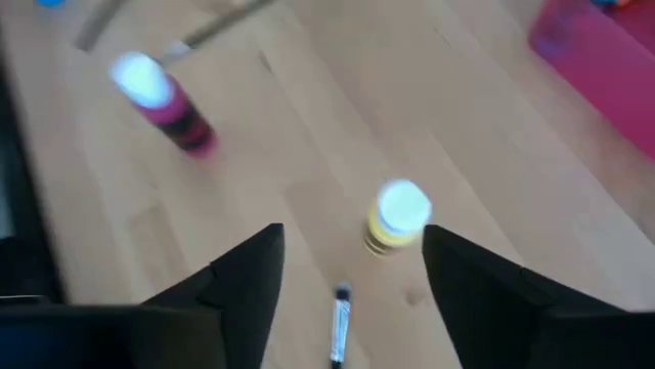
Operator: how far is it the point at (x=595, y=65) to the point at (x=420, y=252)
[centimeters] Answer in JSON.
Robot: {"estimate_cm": 20.9}
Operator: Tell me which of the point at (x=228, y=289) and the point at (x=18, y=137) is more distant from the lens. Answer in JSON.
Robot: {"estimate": "point at (x=18, y=137)"}
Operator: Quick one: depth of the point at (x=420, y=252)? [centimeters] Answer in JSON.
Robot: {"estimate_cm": 26.1}
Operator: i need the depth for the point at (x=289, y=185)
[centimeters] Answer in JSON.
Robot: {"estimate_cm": 28.4}
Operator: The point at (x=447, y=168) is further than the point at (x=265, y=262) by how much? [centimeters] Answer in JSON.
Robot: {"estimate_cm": 19.9}
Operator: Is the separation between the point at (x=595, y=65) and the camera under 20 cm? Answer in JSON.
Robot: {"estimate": false}
